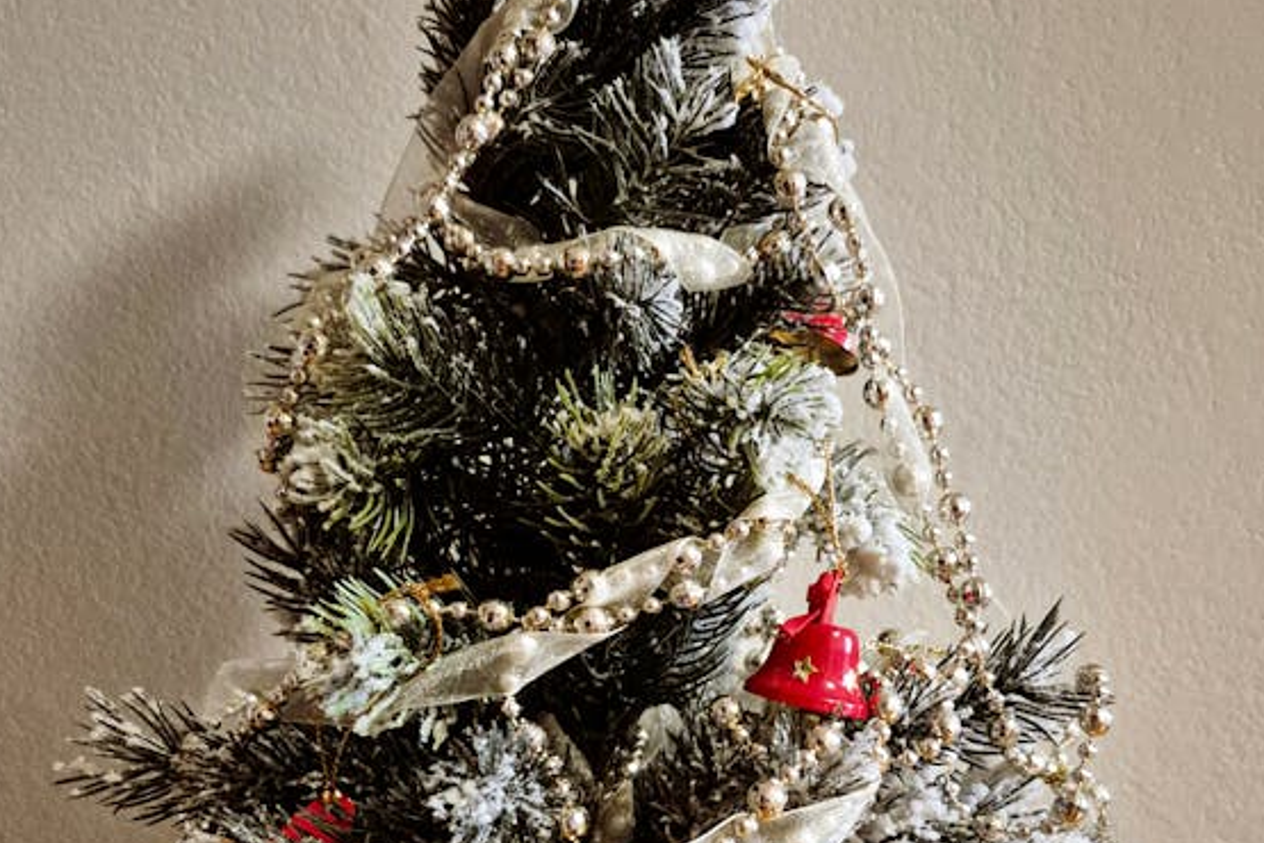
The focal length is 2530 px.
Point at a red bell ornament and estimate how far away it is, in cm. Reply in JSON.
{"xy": [816, 659], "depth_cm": 62.2}
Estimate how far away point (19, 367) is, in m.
0.783
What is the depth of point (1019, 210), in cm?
77.9
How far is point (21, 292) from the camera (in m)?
0.780
